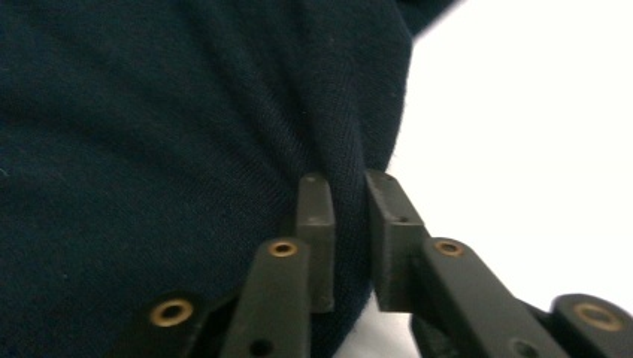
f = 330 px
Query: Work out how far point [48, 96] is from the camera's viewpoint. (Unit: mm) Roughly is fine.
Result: 113 mm
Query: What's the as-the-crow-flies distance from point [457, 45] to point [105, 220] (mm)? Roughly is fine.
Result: 180 mm
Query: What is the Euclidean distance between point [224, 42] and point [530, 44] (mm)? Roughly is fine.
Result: 162 mm
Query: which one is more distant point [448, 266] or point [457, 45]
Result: point [457, 45]
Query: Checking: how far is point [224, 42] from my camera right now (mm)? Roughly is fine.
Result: 123 mm
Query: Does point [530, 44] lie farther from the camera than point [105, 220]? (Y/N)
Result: Y
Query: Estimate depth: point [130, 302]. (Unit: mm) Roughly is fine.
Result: 94 mm
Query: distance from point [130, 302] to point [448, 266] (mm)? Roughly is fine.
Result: 88 mm
